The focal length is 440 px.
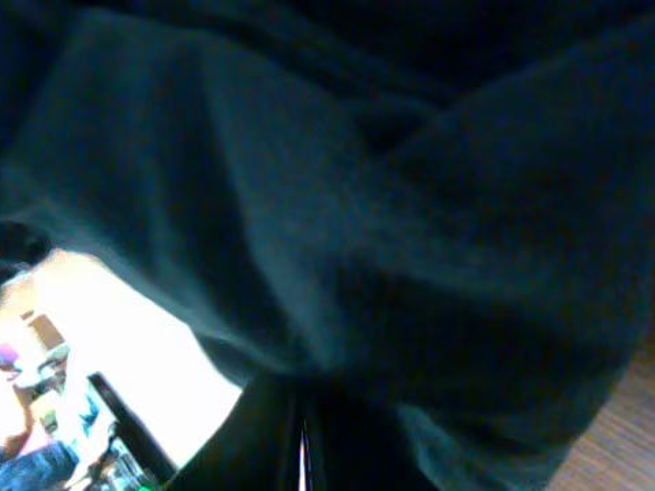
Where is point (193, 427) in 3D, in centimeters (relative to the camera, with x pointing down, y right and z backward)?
(2.6, -1.9, -6.1)

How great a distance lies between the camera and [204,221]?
0.303ft

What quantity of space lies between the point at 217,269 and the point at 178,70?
4.1 cm

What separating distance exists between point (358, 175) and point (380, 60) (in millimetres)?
19

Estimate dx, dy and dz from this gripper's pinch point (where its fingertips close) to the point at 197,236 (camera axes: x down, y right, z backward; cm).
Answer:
(-3.6, -2.3, 0.0)

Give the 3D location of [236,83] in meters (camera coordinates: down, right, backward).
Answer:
(-0.029, -0.016, -0.079)

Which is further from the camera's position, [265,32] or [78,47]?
[78,47]

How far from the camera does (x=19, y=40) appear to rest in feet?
0.35

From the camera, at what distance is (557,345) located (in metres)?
0.07

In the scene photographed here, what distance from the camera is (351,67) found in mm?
73

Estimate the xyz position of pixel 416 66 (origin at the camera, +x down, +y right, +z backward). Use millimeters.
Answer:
(-28, 14, -69)

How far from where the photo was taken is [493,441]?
0.08m

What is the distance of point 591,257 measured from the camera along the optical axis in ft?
0.21

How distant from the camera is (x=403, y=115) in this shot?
0.07 metres

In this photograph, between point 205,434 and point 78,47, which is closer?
point 205,434

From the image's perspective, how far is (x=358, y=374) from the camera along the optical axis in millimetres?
76

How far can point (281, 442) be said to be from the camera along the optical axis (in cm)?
6.2

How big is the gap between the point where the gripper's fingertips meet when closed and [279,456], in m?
0.04

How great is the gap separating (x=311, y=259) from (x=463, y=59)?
0.04m

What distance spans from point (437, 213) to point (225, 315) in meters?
0.05

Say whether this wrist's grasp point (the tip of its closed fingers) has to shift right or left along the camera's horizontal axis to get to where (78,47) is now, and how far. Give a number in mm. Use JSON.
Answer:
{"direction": "left", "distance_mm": 53}

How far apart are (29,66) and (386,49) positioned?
0.09m

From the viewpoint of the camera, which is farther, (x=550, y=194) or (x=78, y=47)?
(x=78, y=47)

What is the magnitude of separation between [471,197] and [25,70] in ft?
0.37
